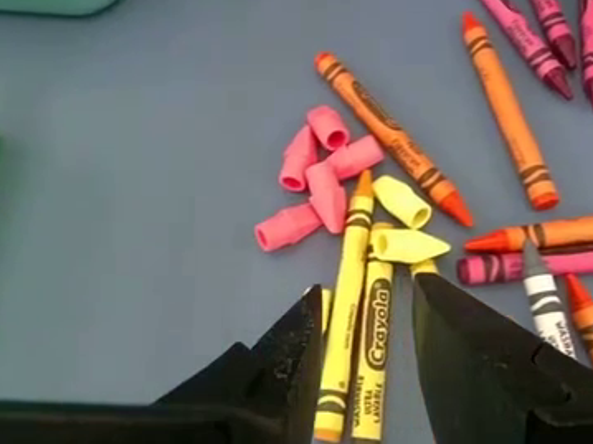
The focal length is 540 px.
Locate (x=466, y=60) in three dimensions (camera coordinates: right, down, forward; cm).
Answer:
(6.9, -6.5, 21.2)

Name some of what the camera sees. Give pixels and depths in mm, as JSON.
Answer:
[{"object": "yellow crayon", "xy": [374, 350], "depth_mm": 165}]

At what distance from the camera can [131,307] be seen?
0.190 metres

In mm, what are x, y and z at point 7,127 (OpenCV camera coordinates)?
(-126, -41, 233)

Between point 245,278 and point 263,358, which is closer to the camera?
point 263,358

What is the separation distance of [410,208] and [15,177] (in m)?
0.161

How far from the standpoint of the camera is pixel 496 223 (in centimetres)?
18.3

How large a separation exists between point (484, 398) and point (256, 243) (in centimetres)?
13.1

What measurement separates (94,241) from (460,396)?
0.530ft

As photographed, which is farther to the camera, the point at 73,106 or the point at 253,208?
the point at 73,106

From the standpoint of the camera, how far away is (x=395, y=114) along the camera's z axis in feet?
0.679

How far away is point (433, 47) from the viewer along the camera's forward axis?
0.714 ft

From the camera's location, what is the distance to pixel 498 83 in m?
0.198

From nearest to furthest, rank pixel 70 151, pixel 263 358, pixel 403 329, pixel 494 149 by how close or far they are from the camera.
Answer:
pixel 263 358
pixel 403 329
pixel 494 149
pixel 70 151

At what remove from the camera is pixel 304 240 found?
0.626 feet

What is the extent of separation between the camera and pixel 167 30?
0.244 meters

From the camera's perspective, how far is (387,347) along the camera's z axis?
16.9 centimetres

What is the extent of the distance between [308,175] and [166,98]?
79 mm
